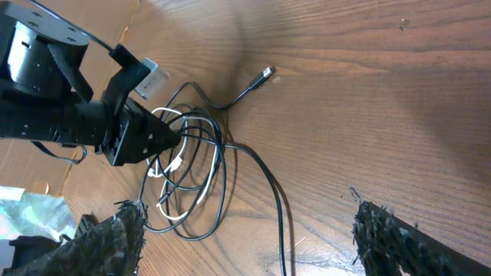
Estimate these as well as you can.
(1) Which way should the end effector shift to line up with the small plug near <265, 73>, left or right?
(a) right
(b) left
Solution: (a)
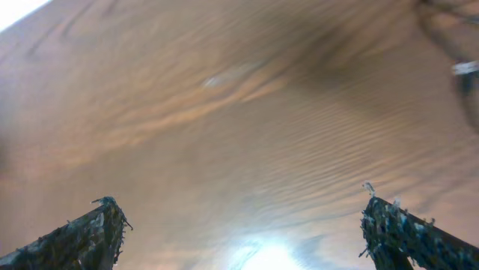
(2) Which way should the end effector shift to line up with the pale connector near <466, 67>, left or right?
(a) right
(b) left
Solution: (a)
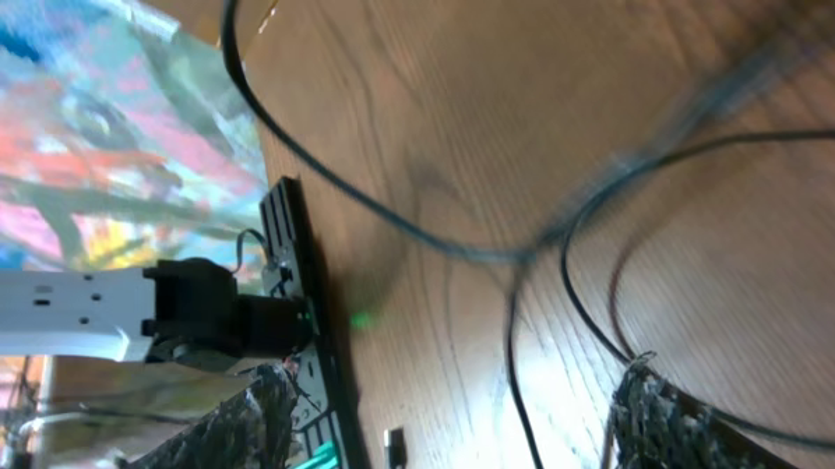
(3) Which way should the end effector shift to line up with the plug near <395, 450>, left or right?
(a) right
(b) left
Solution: (b)
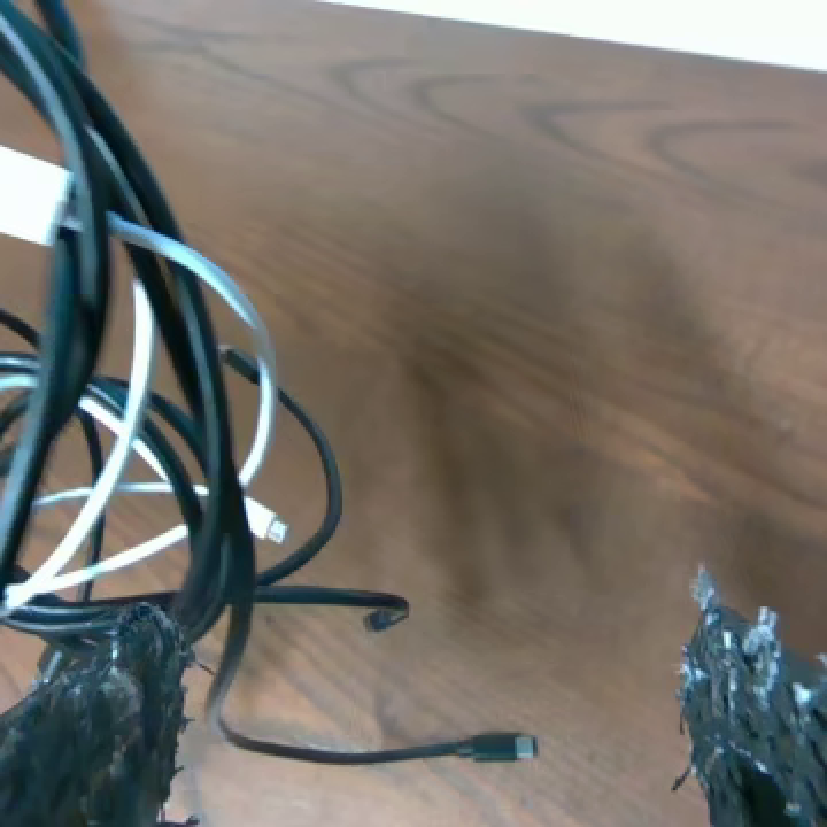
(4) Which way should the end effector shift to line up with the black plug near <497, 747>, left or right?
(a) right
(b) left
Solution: (a)
